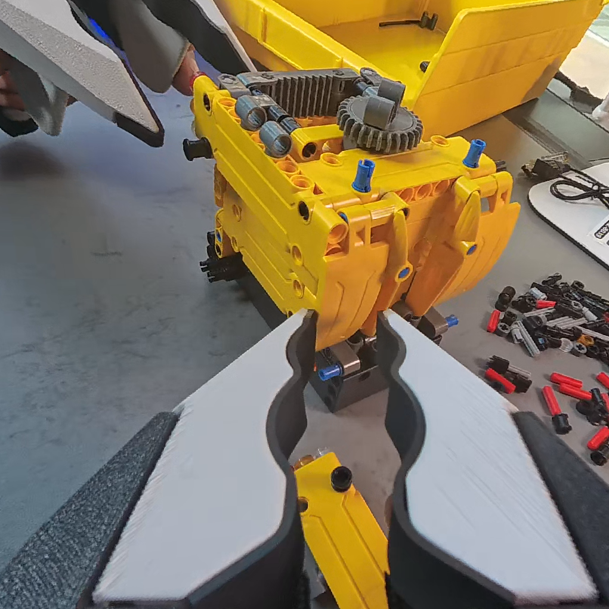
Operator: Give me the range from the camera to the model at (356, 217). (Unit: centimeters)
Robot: 14.0 cm
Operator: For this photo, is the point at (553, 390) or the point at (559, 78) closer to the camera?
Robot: the point at (553, 390)
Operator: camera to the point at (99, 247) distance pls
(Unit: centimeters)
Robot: 25.6 cm
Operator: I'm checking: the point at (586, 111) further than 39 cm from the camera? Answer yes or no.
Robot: yes
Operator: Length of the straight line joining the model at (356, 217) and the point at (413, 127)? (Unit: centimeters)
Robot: 4.5 cm
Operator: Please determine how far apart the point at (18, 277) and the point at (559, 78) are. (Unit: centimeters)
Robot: 57.7 cm
